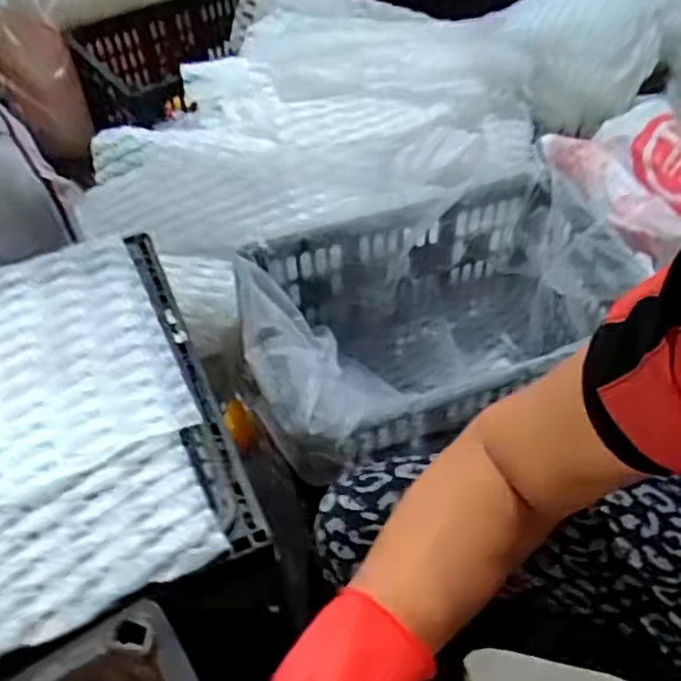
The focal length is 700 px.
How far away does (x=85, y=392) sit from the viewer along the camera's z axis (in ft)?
1.971

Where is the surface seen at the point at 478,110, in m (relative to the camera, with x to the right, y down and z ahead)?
(0.259, -0.433, 1.306)

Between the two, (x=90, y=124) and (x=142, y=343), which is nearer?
(x=142, y=343)

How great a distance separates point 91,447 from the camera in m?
0.559

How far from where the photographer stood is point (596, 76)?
1404mm

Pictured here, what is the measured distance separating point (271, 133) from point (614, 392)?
3.046 feet

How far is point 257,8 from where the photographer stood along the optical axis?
4.035ft

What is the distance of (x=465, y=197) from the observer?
1014 mm

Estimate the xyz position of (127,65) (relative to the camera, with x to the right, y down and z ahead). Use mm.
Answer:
(-514, -664, 1680)

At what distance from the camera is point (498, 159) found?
130.8 centimetres

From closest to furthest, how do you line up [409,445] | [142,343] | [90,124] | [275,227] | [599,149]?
[142,343] → [409,445] → [275,227] → [599,149] → [90,124]

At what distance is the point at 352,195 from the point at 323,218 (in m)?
0.059

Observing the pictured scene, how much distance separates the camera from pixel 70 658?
1.316 ft

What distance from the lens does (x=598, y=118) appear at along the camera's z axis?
4.840 ft

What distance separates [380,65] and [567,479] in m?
1.006

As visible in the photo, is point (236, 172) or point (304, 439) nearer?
point (304, 439)

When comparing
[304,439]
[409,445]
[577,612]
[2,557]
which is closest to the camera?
[577,612]

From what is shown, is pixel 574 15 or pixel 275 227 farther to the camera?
pixel 574 15

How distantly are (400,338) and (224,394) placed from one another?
30.9 cm

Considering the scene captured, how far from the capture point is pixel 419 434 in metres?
0.831

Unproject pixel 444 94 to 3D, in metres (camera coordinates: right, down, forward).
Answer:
(0.188, -0.445, 1.257)

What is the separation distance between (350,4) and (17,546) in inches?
40.84

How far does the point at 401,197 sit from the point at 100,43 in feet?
3.340
